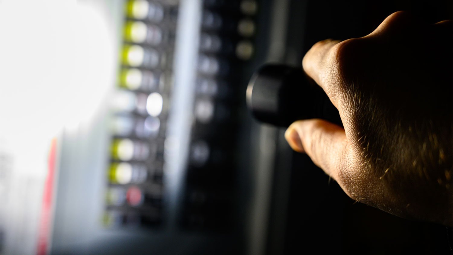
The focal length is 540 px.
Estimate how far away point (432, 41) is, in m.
0.24
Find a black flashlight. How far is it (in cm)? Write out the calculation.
Pixel: (287, 97)
Endpoints: (247, 86), (337, 110)
Span in the image = √((337 - 247)² + (110 - 86)²) = 93 px
Physical span ≈ 5.2 cm
Depth = focal length · physical span / span in the image = 540 · 5.2 / 93 = 30.2 cm
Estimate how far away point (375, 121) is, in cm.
24.6
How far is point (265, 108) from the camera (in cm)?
30.8
